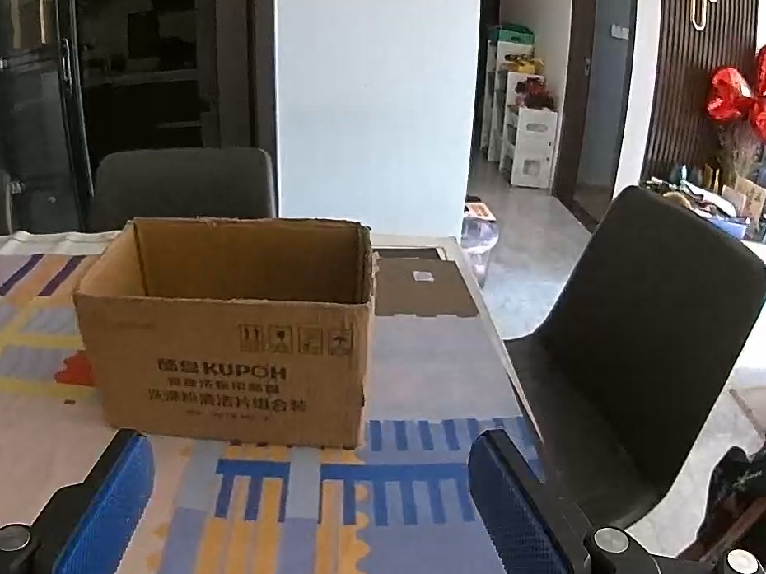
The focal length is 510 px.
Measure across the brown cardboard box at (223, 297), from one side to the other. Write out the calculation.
Real size ≈ 20.7 cm
Opposite edges: (216, 438), (227, 219)
Size in pixels = √((227 − 216)² + (438 − 219)²) = 219 px
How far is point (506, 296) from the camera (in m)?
2.155
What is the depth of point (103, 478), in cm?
9.5
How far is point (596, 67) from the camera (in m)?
2.888
